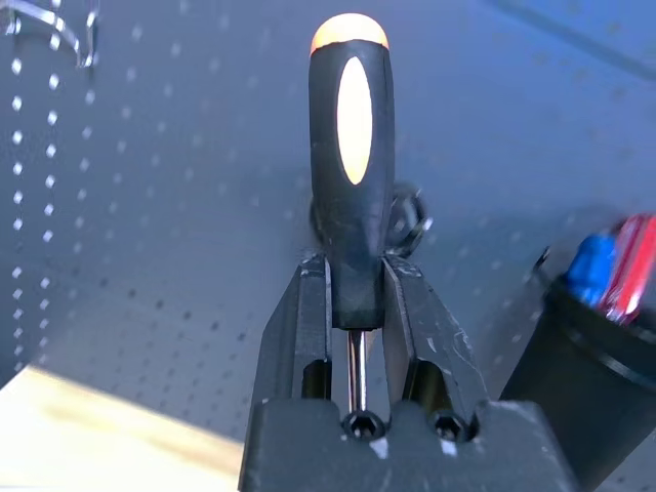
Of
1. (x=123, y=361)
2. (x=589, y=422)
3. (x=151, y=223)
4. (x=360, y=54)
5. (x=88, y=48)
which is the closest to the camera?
(x=360, y=54)

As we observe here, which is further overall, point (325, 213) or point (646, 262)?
point (646, 262)

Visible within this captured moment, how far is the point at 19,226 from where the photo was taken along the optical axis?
1.033ft

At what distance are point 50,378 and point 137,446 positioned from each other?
0.366ft

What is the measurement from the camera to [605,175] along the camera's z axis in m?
0.248

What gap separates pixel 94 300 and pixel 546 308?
1.112ft

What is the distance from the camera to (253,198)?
0.281 meters

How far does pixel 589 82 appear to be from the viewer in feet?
0.742

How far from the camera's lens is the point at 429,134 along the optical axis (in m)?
0.248

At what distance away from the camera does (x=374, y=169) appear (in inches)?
4.40

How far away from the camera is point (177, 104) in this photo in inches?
10.12

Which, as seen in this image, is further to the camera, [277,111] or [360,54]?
[277,111]

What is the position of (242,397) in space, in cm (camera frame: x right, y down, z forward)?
(-7.8, 14.0, 37.3)

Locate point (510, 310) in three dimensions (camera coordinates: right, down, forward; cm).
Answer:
(13.7, 4.8, 29.9)

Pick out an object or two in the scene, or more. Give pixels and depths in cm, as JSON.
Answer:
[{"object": "slim black-and-orange screwdriver", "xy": [350, 155], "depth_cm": 11.2}]

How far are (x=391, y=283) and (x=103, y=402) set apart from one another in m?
0.394

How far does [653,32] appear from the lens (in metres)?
0.213

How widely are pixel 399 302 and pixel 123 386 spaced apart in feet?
1.245
